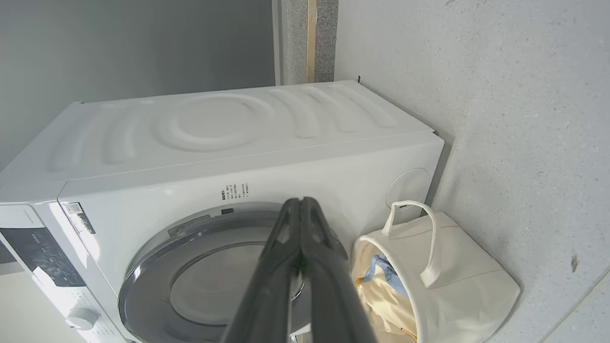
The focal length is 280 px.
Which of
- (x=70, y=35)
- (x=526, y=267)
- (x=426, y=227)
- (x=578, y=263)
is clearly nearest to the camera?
(x=578, y=263)

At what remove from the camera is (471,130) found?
524mm

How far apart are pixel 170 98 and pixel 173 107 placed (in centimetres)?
7.1

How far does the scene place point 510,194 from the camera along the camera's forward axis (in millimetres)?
464

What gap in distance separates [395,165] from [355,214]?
13.5cm

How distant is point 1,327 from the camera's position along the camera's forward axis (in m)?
1.200

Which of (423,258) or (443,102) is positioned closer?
(423,258)

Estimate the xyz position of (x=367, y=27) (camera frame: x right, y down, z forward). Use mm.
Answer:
(186, -430, 824)

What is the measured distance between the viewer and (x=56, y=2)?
0.869 metres

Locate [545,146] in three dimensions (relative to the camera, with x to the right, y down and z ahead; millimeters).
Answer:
(347, -37, 398)

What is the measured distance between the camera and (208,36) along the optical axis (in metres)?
1.089

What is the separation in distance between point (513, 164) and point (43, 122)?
1.425 m

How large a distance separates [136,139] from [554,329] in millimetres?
764

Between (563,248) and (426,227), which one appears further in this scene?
(426,227)

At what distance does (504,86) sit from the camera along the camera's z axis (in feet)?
1.466

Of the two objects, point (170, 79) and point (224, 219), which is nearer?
point (224, 219)

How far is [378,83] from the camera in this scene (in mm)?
816

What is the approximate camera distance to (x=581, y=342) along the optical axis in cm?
37.6

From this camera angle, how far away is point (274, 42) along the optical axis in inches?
46.83

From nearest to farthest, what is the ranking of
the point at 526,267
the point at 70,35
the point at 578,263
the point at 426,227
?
the point at 578,263 < the point at 526,267 < the point at 426,227 < the point at 70,35

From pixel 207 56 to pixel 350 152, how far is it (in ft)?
2.885

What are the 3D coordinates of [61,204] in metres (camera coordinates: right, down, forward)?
(-0.373, 0.052, 0.415)

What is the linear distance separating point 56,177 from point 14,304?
127.9cm
